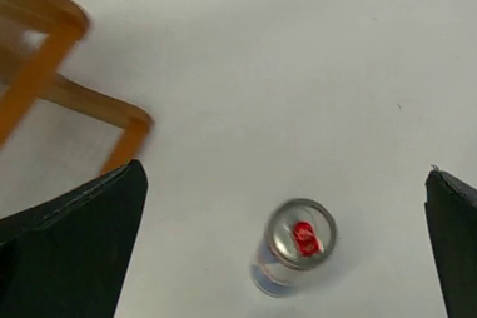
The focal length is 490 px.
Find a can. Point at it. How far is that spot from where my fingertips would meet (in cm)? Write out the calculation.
Where the fingertips would meet: at (284, 179), depth ~ 14.9 cm
Can: at (298, 242), depth ~ 35.1 cm
Ahead = object depth - fingertip depth = 35.1 - 14.9 = 20.2 cm
Right of the fingertips ~ 0.2 cm
Down from the fingertips ~ 6.9 cm
Total distance = sqrt(ahead**2 + right**2 + down**2) = sqrt(20.2**2 + 0.2**2 + 6.9**2) = 21.3 cm
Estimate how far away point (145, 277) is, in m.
0.443
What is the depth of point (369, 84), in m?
0.592
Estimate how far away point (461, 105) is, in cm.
60.3
